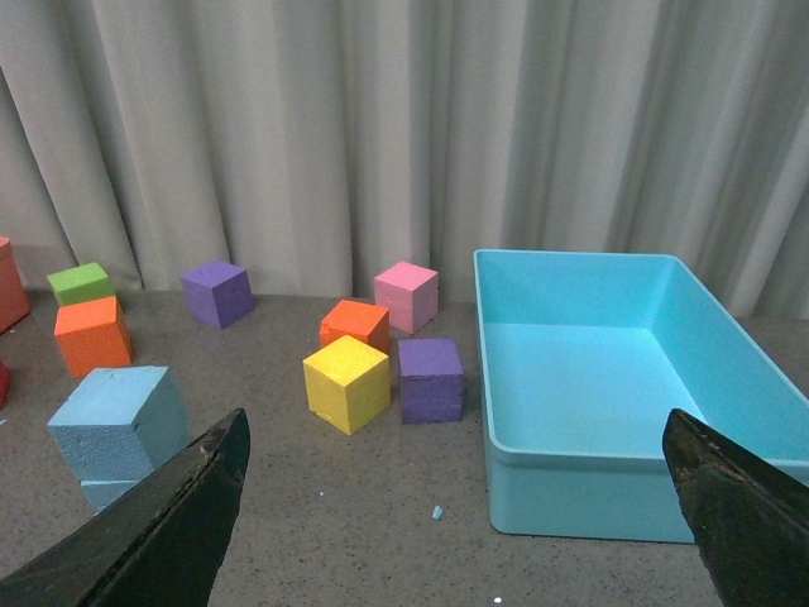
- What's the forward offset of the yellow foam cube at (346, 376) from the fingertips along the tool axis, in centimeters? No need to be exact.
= 29
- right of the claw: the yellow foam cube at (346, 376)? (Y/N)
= N
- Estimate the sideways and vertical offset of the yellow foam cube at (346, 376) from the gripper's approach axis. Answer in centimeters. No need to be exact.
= 6 left / 21 down
